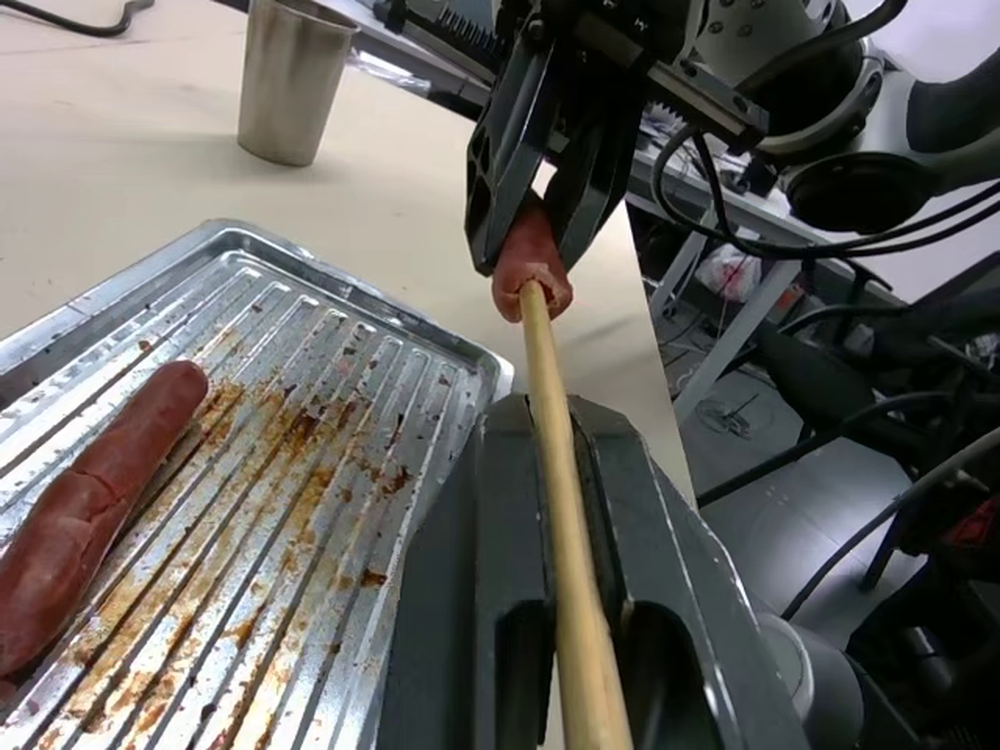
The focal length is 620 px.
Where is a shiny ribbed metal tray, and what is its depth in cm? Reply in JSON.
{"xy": [235, 625], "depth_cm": 15.1}
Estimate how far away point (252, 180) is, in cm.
35.9
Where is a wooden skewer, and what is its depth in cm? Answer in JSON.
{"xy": [582, 641], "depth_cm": 5.8}
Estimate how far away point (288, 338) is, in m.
0.246
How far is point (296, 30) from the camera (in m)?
0.350
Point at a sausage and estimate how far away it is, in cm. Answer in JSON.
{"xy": [50, 563], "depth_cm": 13.0}
